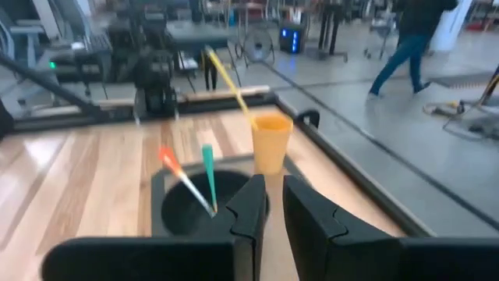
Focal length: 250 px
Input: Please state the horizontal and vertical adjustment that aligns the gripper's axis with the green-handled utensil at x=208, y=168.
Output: 3.0 inches to the left and 4.9 inches down
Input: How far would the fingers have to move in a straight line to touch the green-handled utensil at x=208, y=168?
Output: 11.7 inches
